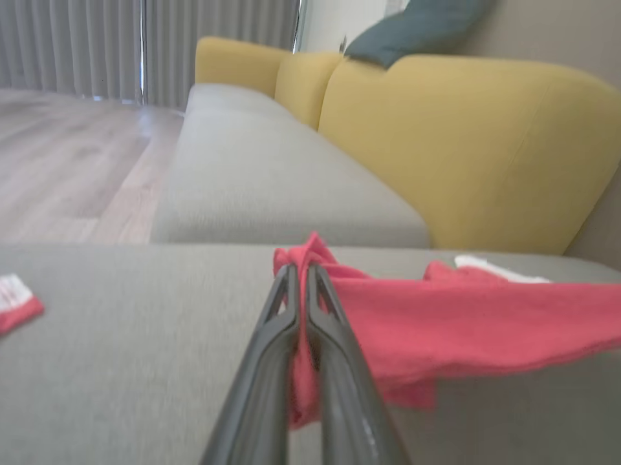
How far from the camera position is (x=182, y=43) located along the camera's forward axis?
10.022ft

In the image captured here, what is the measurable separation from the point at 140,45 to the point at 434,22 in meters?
2.992

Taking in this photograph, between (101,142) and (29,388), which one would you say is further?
(101,142)

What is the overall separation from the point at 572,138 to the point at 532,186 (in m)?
0.103

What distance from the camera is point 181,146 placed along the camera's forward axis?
861 millimetres

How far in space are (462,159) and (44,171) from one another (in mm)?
1644

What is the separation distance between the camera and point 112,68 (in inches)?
116.95

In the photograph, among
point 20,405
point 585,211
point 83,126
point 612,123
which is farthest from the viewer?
point 83,126

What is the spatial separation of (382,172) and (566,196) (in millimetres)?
460

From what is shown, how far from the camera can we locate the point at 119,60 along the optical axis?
2.960 m

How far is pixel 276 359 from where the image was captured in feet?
0.225

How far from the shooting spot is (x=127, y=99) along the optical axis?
312.8 centimetres

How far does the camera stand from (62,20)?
8.868ft

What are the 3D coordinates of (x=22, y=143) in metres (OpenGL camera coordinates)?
(-1.530, 0.479, -1.599)

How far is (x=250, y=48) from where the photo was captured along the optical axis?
8.025 feet

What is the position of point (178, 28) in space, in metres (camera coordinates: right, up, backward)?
(-1.249, 1.947, -2.991)

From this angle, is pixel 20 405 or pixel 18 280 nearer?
pixel 20 405

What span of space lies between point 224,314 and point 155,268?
10.2 centimetres

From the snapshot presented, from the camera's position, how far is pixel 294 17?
321.1 centimetres

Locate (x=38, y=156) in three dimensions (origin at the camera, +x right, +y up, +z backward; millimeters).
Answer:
(-1323, 372, -1474)

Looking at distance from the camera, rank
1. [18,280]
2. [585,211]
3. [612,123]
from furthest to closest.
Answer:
[585,211] → [612,123] → [18,280]

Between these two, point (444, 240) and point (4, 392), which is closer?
point (4, 392)

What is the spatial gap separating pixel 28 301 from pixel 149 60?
11.660ft
